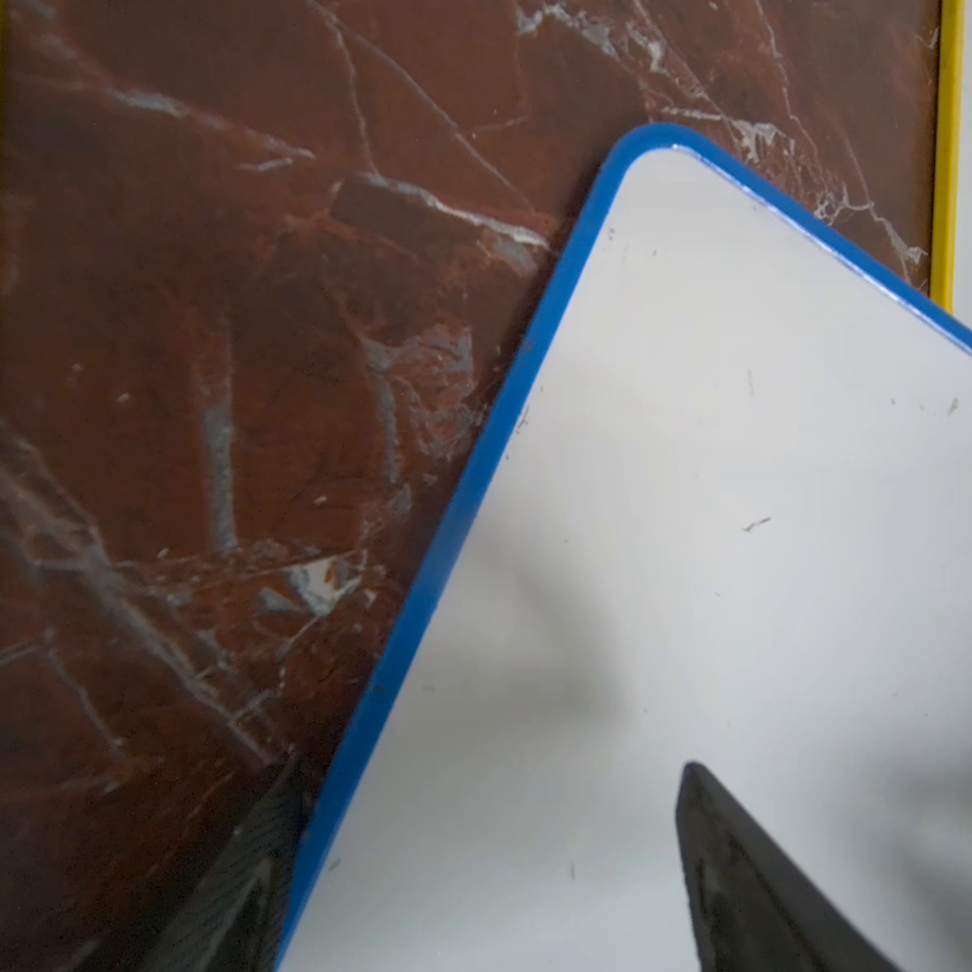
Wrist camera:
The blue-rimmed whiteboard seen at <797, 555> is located 0.09 m from the end effector's fingertips.
